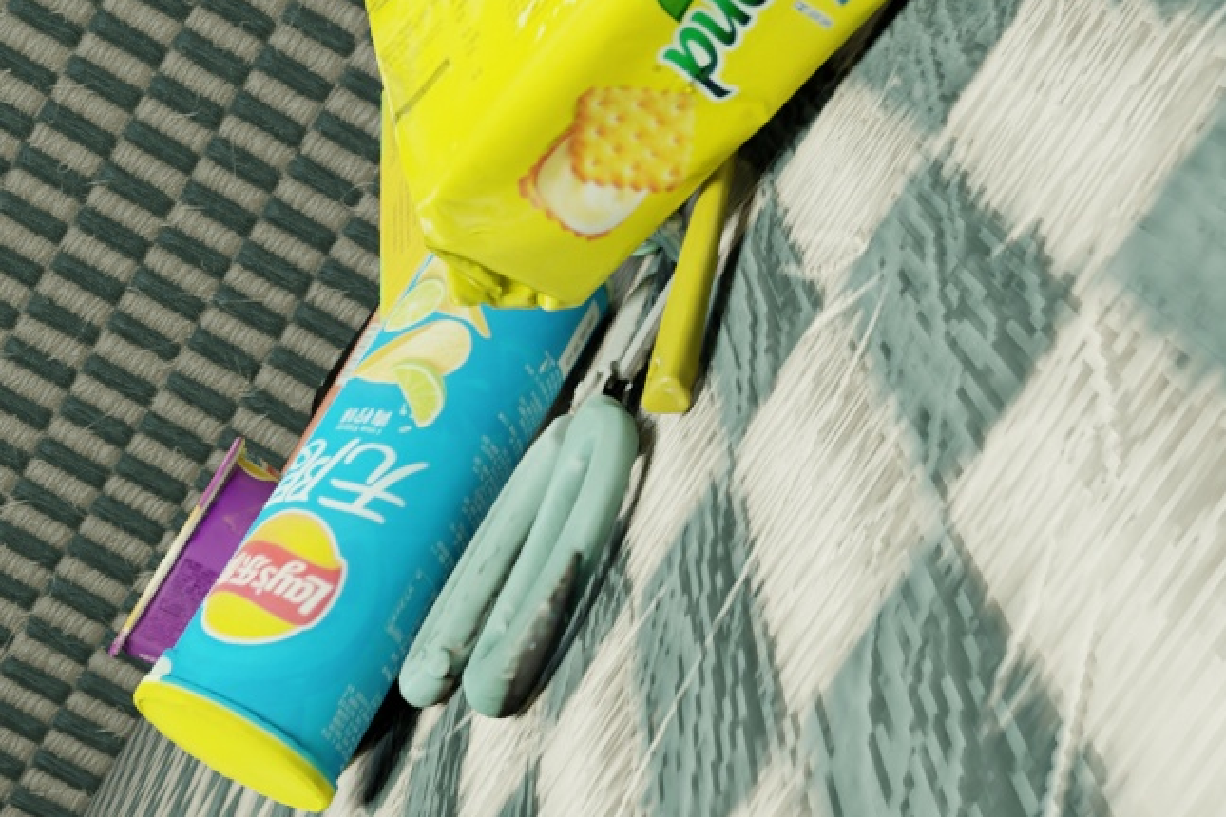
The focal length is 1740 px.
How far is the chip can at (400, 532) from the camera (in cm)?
60.3
